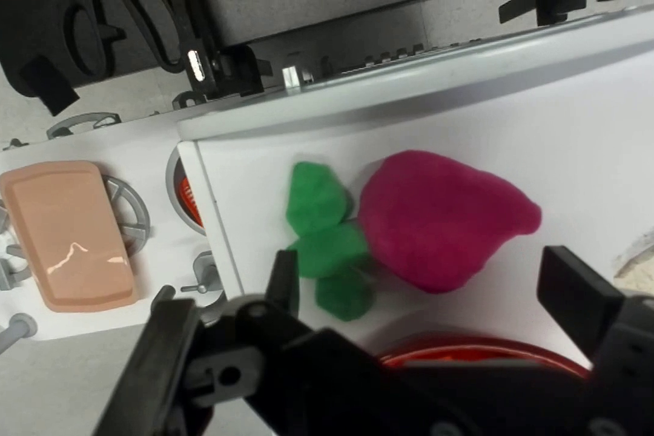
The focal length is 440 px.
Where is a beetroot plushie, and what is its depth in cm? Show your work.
Location: (442, 212)
Edge pixels: (377, 170), (490, 257)
Apparent size = √((490 − 377)² + (257 − 170)²) = 143 px
Actual size ≈ 5.8 cm
Depth = focal length × actual size / apparent size = 440 × 5.8 / 143 = 17.8 cm
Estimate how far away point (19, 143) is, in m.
0.683
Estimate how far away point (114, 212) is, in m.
0.635
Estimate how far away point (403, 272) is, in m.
0.184
